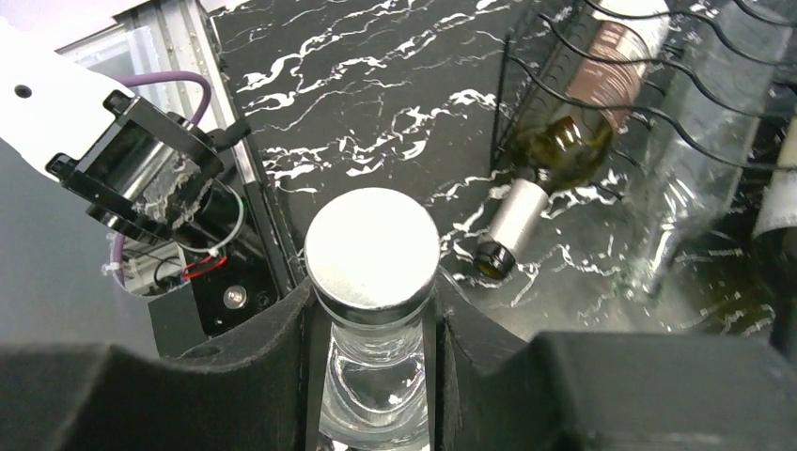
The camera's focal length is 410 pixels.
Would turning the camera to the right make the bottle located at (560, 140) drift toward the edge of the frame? no
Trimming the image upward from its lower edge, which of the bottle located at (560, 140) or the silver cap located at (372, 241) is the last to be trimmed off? the bottle
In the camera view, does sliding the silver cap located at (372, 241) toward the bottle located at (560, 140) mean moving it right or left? right
